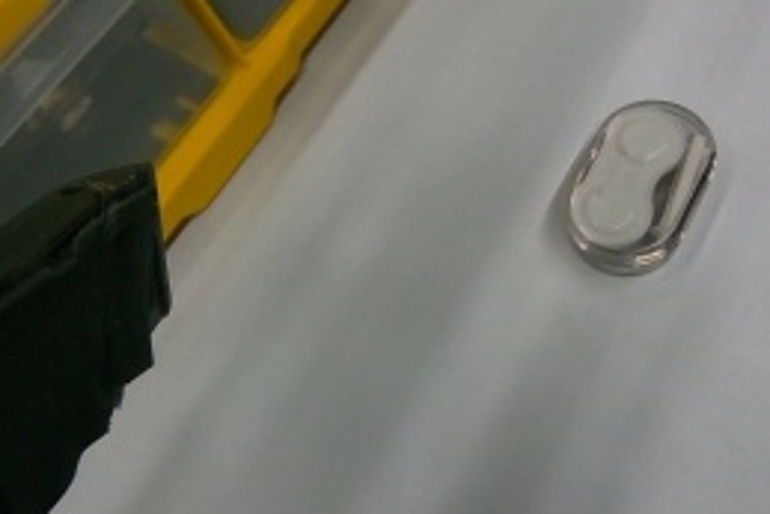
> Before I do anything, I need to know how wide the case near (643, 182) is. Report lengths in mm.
42 mm
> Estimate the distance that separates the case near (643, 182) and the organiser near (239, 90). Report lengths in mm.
165 mm
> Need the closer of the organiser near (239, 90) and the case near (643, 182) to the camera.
the case
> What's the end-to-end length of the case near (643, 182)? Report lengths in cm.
6.6 cm
